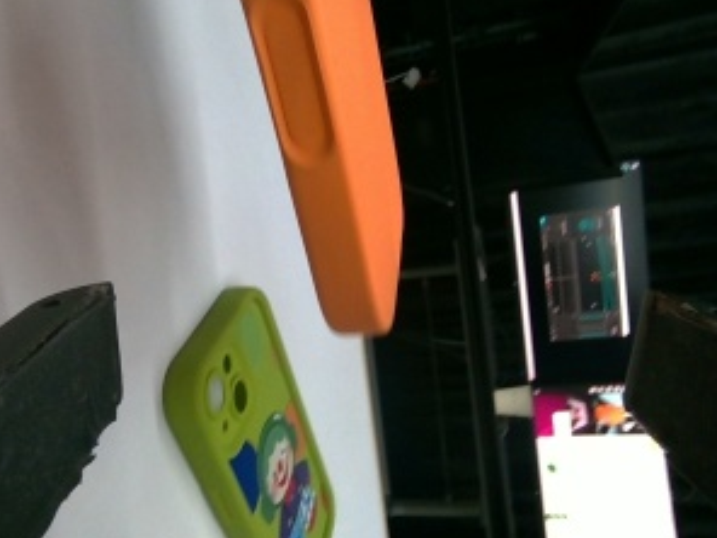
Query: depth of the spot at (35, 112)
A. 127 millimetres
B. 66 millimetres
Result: A
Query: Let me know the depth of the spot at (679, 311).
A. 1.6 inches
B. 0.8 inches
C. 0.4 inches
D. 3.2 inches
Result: D
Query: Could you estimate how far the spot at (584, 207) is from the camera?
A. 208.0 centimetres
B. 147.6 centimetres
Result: B
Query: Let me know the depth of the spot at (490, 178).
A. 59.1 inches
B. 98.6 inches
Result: A
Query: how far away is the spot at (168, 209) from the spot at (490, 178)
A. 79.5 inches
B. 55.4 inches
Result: B
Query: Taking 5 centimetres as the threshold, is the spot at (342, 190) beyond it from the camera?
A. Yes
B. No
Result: A
